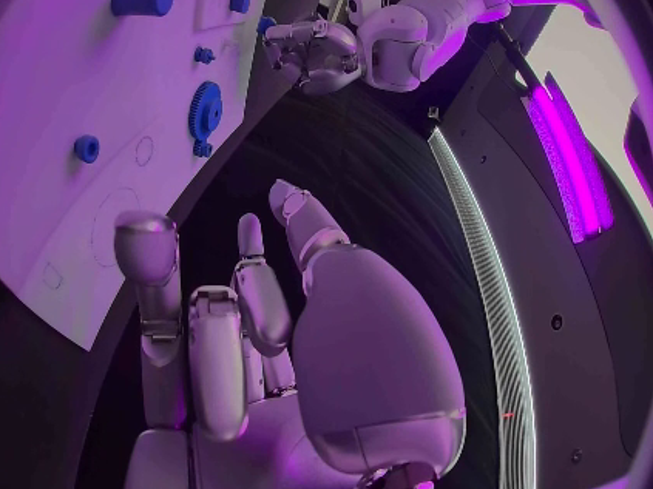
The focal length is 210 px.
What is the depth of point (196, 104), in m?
0.185
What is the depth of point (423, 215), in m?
1.288
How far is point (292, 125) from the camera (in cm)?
112.4
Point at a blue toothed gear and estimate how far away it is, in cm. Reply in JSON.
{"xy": [204, 113], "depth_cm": 20.0}
